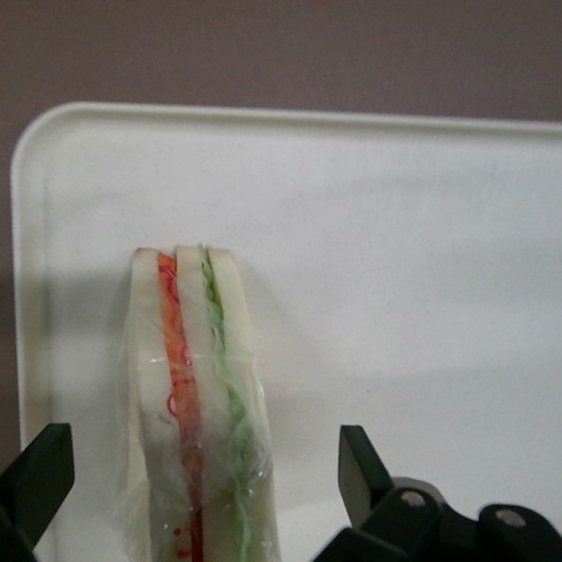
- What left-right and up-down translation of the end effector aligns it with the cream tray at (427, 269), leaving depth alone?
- 11 centimeters right, 5 centimeters up
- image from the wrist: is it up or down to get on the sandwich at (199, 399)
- up
